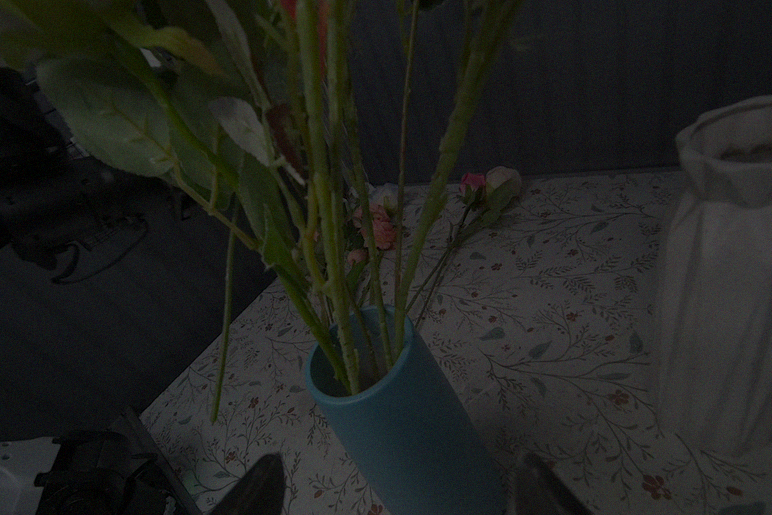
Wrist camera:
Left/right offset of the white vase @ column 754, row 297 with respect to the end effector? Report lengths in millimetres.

Looks like 188mm to the right.

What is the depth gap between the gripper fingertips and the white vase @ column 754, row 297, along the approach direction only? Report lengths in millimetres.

92mm.

